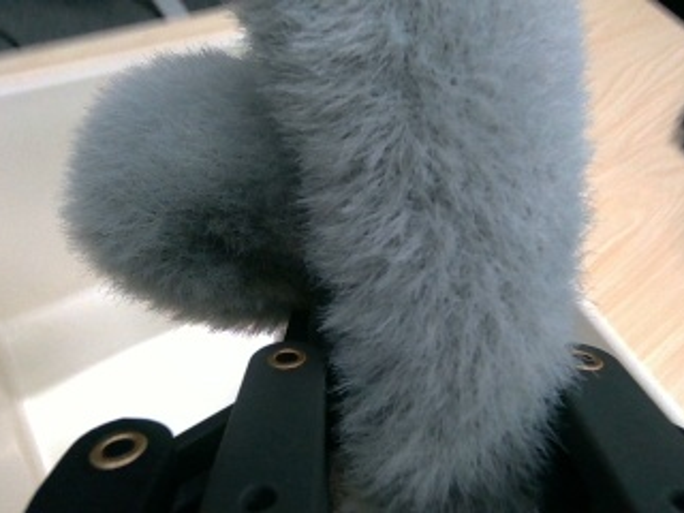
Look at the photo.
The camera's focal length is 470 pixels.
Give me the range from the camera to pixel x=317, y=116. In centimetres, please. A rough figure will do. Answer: Approximately 6cm
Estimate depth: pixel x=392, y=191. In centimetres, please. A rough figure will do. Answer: Approximately 6cm
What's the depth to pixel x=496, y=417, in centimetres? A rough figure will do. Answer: Approximately 6cm
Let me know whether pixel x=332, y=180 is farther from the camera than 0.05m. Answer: Yes
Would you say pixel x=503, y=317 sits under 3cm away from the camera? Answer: No
